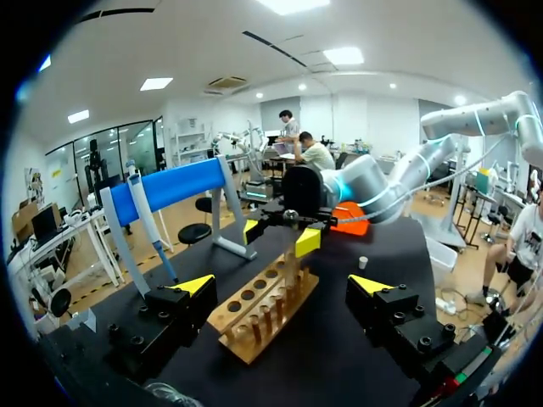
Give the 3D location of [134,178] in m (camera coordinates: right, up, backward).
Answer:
(-0.234, 0.054, -0.215)

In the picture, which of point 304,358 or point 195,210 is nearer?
point 304,358

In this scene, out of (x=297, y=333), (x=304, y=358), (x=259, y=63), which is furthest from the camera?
(x=259, y=63)

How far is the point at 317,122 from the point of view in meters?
5.086

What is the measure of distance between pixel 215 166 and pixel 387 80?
14.324ft

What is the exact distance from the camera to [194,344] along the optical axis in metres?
0.230

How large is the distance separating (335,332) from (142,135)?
6.348 m

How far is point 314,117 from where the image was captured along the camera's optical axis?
5.076m

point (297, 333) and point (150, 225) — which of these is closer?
point (150, 225)

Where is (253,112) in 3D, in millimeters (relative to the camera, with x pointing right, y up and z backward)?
(-997, 3666, -5832)

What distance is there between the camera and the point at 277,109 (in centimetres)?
559.8

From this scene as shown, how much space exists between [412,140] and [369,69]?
246.8 centimetres

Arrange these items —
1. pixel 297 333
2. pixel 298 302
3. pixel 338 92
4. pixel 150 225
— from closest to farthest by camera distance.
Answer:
pixel 150 225 → pixel 297 333 → pixel 298 302 → pixel 338 92

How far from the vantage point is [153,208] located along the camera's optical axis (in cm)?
27.0

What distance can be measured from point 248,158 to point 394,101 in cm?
436.5

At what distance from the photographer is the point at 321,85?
372.9cm

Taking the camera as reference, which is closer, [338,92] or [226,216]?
[226,216]

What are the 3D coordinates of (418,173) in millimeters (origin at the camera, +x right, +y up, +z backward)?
(358, 101, -359)

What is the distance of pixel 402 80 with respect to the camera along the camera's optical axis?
237.1cm

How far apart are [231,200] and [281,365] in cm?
36.7

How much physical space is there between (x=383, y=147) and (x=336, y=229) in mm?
4967

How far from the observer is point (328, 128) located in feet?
16.387

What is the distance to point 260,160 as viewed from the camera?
10.158 ft
